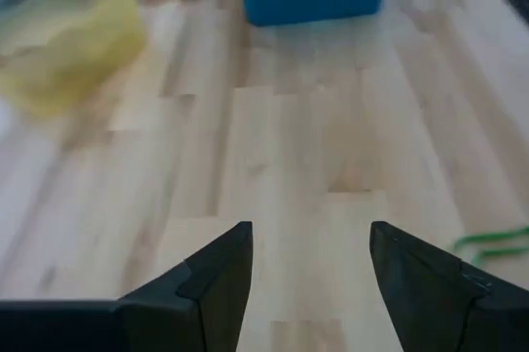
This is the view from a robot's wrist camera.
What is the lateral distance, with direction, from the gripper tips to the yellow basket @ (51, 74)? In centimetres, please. Just about 26.7 cm to the left.
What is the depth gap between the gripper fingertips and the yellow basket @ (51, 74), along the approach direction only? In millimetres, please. 266 mm forward.
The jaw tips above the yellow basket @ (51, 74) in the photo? No.
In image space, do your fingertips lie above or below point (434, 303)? In the photo, the fingertips are above point (434, 303).
